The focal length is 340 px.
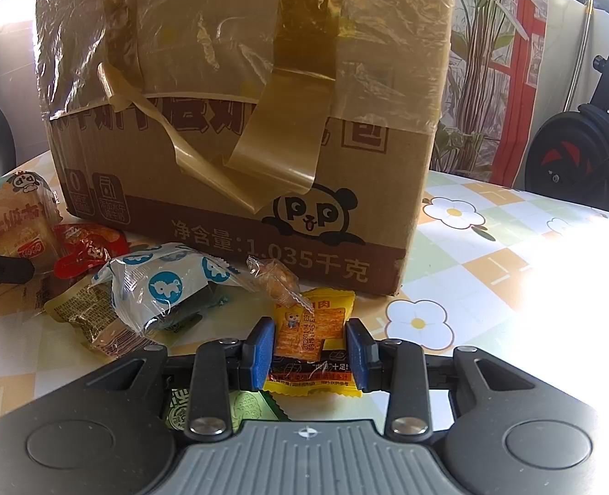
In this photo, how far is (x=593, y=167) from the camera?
2.362 feet

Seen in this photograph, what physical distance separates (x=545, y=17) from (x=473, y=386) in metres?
0.977

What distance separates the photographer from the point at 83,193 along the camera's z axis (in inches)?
9.16

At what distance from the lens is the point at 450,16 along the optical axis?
0.105 meters

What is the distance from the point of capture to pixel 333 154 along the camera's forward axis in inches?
6.01

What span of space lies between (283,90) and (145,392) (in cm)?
11.9

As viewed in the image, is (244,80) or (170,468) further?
(244,80)

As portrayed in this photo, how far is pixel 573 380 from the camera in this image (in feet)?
0.439

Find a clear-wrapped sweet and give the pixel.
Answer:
(274, 281)

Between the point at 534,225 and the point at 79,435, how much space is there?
1.121ft

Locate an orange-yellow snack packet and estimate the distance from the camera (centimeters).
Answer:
(315,332), 13.2 centimeters

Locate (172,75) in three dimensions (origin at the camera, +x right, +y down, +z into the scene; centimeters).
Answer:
(-6.8, -8.8, 15.0)

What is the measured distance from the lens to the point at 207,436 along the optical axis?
0.054 m

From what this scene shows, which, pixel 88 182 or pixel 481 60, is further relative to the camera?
pixel 481 60

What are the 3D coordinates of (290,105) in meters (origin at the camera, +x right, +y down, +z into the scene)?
(-0.005, -0.056, 0.126)

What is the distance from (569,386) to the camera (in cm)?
13.1

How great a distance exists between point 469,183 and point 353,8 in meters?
0.279

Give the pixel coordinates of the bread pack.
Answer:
[3, 226]

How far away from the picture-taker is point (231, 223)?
0.645 feet

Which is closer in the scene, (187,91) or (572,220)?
(187,91)
